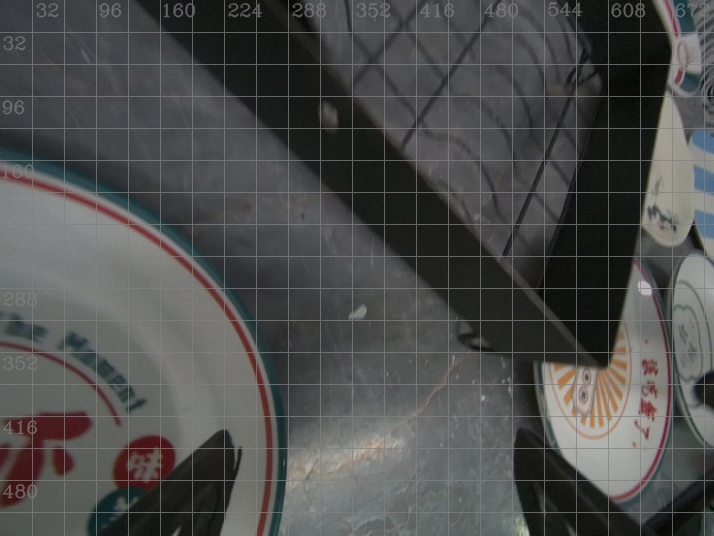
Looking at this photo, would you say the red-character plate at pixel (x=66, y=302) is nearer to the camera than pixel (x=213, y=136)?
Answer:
yes
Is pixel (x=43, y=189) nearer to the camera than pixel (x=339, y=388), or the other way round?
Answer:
pixel (x=43, y=189)
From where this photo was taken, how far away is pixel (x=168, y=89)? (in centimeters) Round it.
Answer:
roughly 14 cm
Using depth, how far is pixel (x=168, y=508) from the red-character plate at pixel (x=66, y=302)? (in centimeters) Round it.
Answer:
roughly 9 cm
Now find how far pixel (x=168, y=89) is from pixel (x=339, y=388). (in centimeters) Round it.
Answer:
roughly 15 cm
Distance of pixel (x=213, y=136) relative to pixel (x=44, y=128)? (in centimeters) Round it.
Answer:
roughly 6 cm
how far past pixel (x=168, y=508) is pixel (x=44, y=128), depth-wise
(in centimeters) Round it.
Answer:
roughly 5 cm
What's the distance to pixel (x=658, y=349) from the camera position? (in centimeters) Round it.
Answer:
roughly 26 cm
